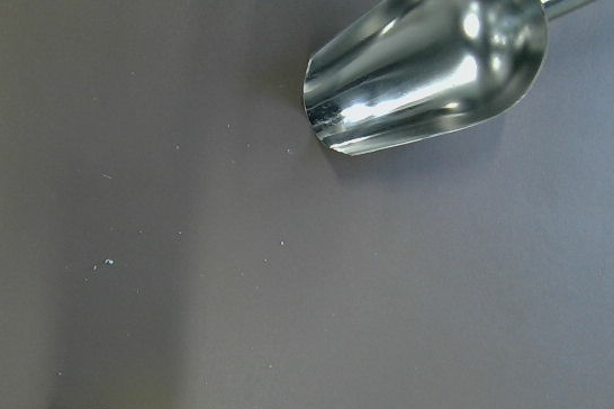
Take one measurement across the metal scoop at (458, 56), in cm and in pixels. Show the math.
Real span ≈ 15.2 cm
Edge pixels: (303, 93), (547, 35)
Span in pixels = sqrt((547 - 303)^2 + (93 - 35)^2) = 251 px
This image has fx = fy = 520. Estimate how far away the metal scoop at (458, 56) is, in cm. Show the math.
Distance from the camera = focal length * real span / span in pixels = 520 * 15.2 / 251 = 31.5 cm
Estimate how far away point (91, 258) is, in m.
0.356
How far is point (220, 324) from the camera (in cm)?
36.1
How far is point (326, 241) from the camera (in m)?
0.357
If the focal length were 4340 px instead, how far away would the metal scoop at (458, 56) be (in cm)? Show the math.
Distance from the camera = focal length * real span / span in pixels = 4340 * 15.2 / 251 = 262.8 cm
